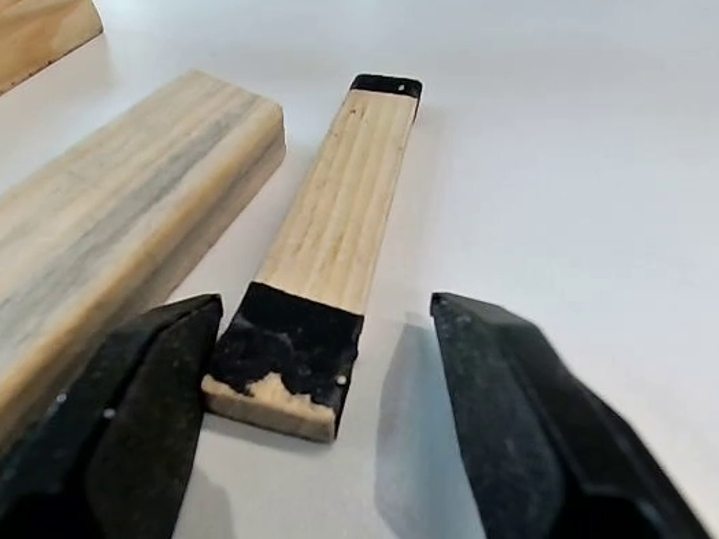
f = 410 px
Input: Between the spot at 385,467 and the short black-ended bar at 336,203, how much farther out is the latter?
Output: about 33 millimetres
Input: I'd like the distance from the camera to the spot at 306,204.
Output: about 117 millimetres
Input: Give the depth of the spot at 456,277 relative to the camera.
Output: about 121 millimetres
